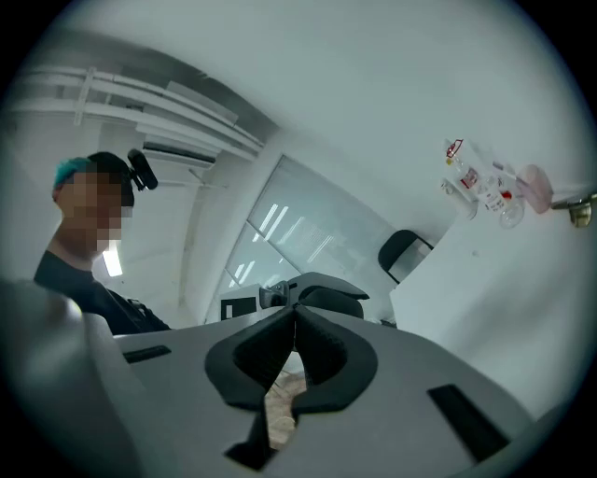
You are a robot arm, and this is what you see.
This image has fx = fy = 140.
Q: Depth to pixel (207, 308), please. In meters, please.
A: Looks like 2.974 m.
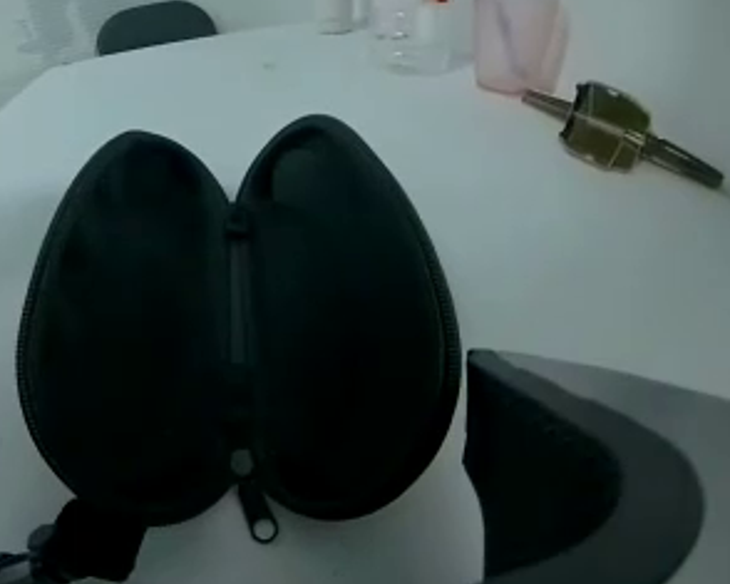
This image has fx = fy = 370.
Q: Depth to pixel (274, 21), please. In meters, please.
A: Looks like 0.871 m.
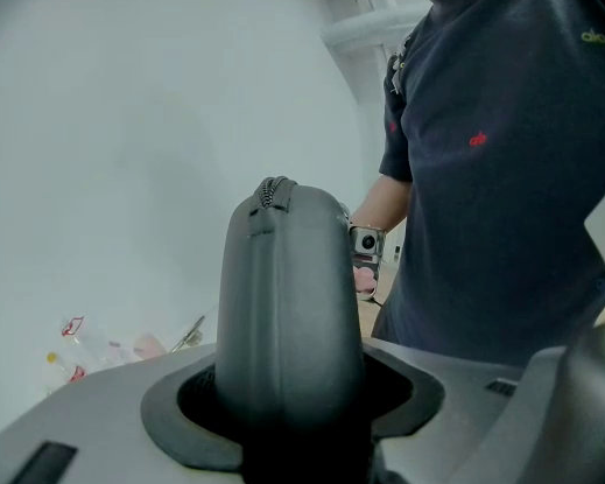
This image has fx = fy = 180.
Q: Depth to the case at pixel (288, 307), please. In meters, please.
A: Looks like 0.064 m.
